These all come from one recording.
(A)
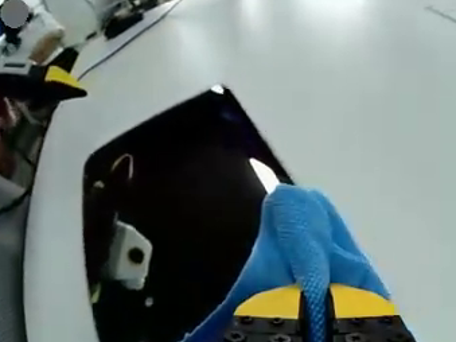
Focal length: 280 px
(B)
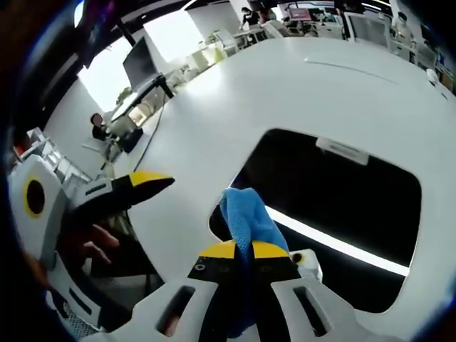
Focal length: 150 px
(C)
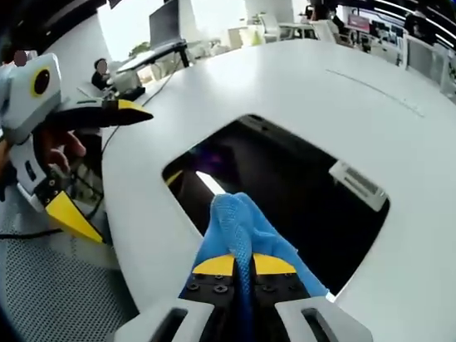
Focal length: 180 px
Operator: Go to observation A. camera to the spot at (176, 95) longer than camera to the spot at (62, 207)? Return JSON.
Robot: {"value": true}
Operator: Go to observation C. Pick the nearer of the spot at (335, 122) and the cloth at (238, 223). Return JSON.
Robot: {"value": "cloth at (238, 223)"}
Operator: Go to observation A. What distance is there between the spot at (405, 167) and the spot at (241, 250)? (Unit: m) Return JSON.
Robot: {"value_m": 0.114}
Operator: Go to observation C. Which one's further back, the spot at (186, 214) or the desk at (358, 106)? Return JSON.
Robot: {"value": "desk at (358, 106)"}
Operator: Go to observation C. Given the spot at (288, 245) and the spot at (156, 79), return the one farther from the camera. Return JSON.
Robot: {"value": "spot at (156, 79)"}
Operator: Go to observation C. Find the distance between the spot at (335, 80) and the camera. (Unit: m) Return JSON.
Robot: {"value_m": 0.315}
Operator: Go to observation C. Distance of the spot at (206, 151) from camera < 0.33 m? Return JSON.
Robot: {"value": true}
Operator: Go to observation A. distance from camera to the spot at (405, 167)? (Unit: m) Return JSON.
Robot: {"value_m": 0.154}
